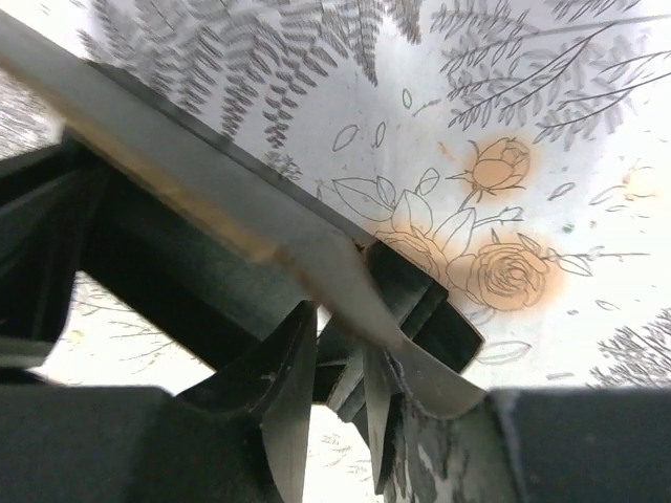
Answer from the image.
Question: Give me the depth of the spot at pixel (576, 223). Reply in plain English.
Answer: 151 mm.

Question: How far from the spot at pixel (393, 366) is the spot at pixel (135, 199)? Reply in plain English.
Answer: 160 mm or so.

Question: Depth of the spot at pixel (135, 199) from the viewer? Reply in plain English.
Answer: I'd say 205 mm.

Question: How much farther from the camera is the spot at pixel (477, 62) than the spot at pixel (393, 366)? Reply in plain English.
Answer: Depth difference is 57 mm.

